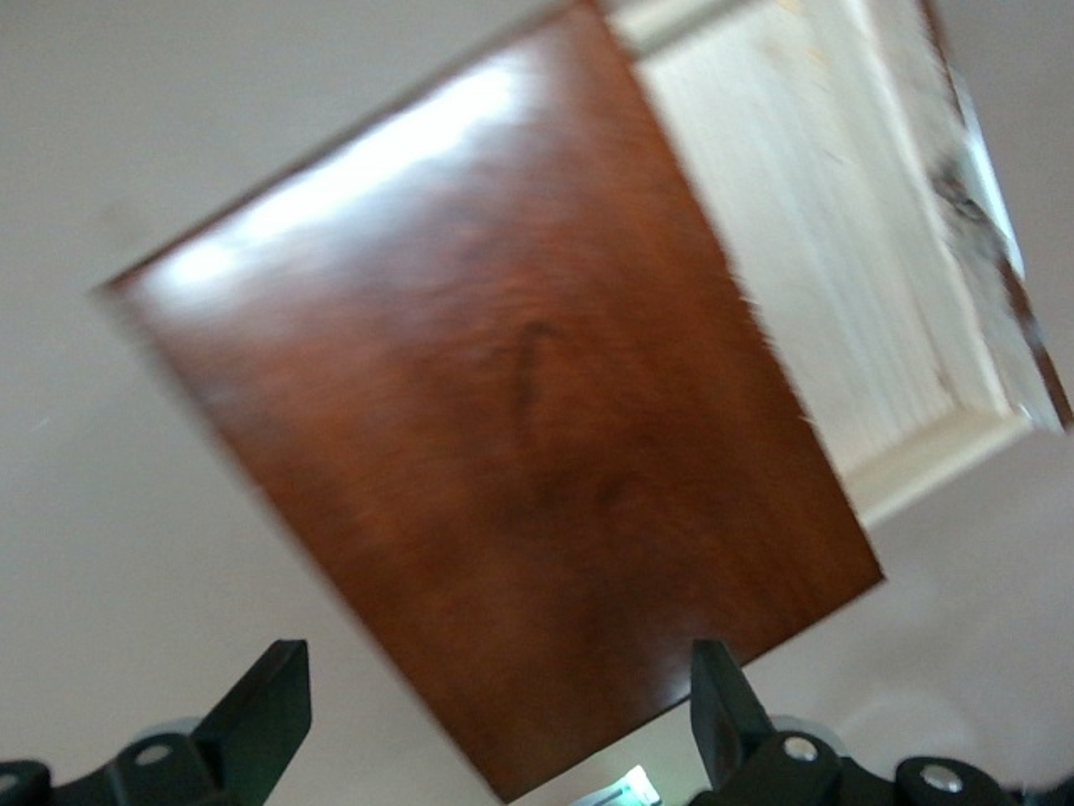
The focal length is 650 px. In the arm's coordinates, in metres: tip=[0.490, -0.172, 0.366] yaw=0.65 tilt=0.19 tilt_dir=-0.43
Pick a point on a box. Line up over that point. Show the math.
Box: pixel (505, 435)
Going straight down, the gripper lands at: (490, 452)
Error right in the image ≈ 0.008 m
Error up in the image ≈ 0.009 m
Image right, in the arm's axes = (cos(yaw), sin(yaw)) = (cos(0.65), sin(0.65)) = (0.796, 0.605)
Image up, in the arm's axes = (-sin(yaw), cos(yaw)) = (-0.605, 0.796)
Move = error right × image right + error up × image up = 0.008 × (0.796, 0.605) + 0.009 × (-0.605, 0.796) = (0.001, 0.012) m
Goal = tip + move = (0.490, -0.172) + (0.001, 0.012) = (0.491, -0.160) m
Length of the move = √(0.001² + 0.012²) = 0.012 m
Already lined up (within 0.02 m)? 0.012 < 0.02, so yes
